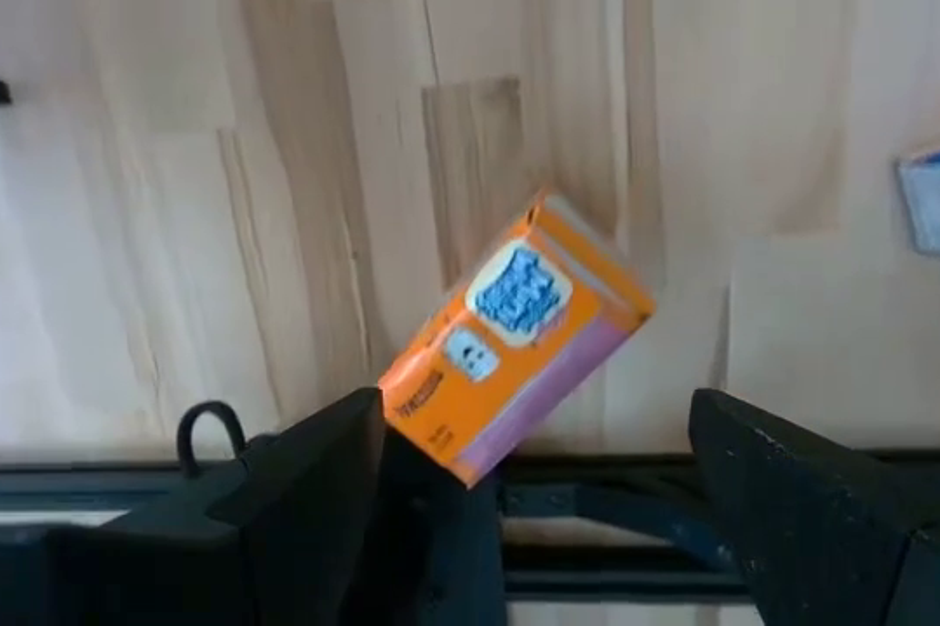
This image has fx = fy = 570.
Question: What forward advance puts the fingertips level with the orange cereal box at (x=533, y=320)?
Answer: 3.5 centimeters.

